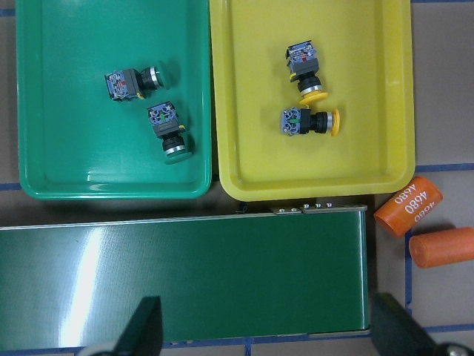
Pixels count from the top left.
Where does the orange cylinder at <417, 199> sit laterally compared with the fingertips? 0.232 meters to the right to line up with the orange cylinder at <417, 199>.
